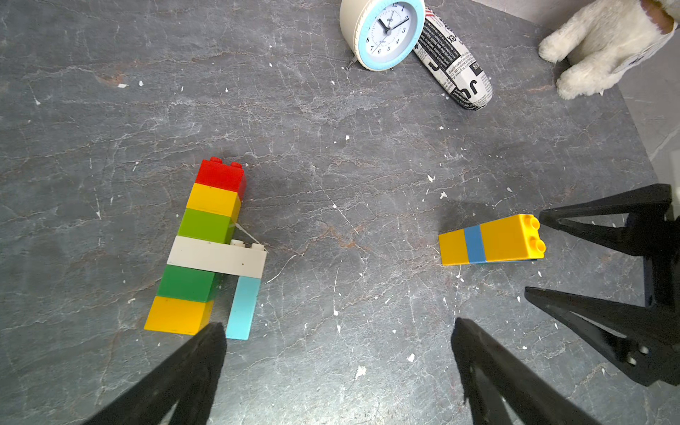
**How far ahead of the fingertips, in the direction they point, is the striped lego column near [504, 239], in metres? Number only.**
0.097

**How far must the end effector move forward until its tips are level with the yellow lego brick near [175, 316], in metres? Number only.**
0.047

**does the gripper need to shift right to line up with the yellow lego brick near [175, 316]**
No

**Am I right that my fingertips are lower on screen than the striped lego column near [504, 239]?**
Yes

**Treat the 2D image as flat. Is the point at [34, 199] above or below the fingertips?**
Above

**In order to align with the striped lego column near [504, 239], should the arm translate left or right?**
right

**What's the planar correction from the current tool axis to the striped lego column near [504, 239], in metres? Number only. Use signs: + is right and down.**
(0.133, 0.024)

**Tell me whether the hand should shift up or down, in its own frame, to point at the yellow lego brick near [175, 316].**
down

